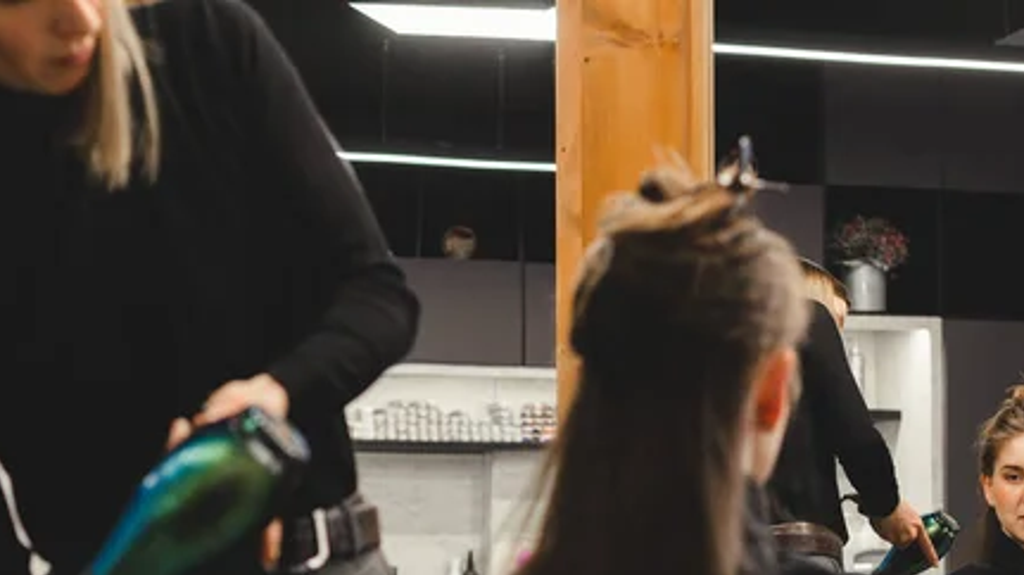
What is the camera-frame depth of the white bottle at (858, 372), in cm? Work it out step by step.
Edge pixels: (852, 343), (866, 401)
Real size parallel to the image plane: about 24.8 cm
Apparent size = sqrt((866 - 852)^2 + (401 - 343)^2) = 60 px
Focal length: about 1780 px
Distance = focal length * real size / apparent size = 1780 * 24.8 / 60 = 735.7 cm
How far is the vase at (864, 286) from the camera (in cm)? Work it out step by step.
Edge pixels: (863, 260), (863, 312)
Real size parallel to the image plane: about 21.3 cm
Apparent size = 312 - 260 = 52 px
Distance = focal length * real size / apparent size = 1780 * 21.3 / 52 = 729.1 cm
